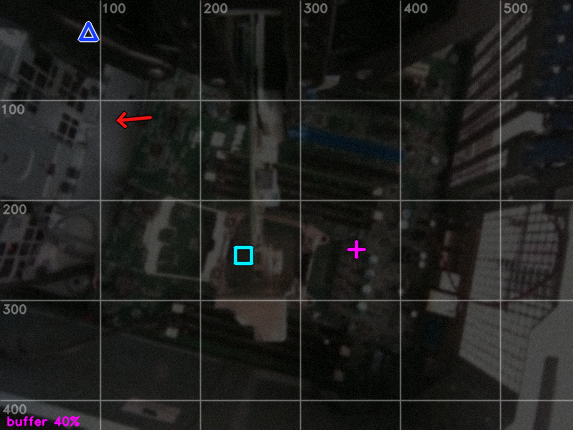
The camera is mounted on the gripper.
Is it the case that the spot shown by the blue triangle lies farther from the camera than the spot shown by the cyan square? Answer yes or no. No.
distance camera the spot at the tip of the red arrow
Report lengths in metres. 0.346
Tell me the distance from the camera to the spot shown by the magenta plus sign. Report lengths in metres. 0.310
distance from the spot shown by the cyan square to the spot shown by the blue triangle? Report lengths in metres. 0.244
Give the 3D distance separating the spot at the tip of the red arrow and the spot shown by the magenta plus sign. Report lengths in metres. 0.261
